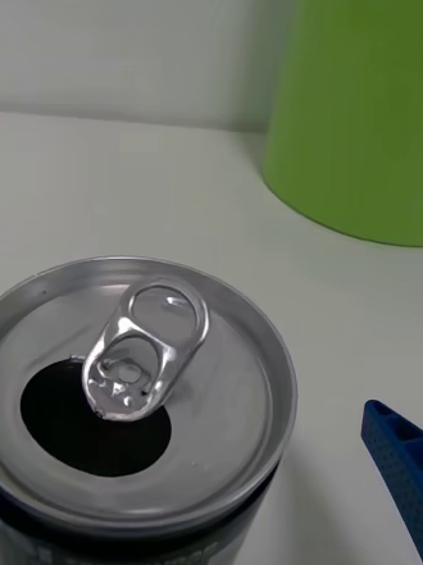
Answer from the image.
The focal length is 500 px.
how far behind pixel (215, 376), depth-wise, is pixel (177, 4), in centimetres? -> 26.6cm behind.
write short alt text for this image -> An opened drink can on a white surface, with a green object behind it and a blue piece at the right edge.
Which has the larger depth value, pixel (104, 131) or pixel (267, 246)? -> pixel (104, 131)
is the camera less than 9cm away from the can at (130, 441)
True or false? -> true
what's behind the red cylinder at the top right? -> It's green, not red; a pale wall is behind it.
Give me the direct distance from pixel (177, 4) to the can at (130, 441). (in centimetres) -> Straight line: 35.5cm.
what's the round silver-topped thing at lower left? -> a drink can
